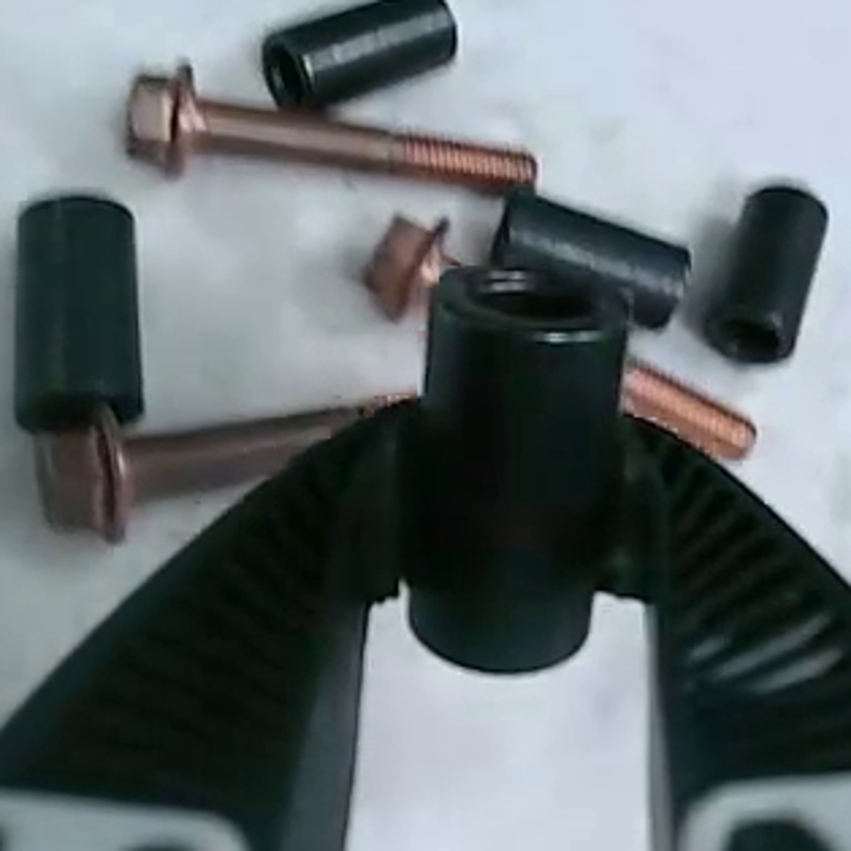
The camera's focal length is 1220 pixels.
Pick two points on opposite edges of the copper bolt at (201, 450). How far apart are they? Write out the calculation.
Physical size ≈ 5.5 cm
Edge pixels: (42, 499), (382, 395)
Size in the image = √((382 − 42)² + (499 − 395)²) = 356 px
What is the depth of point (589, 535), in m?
0.122
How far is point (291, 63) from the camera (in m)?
0.217
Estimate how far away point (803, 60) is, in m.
0.277
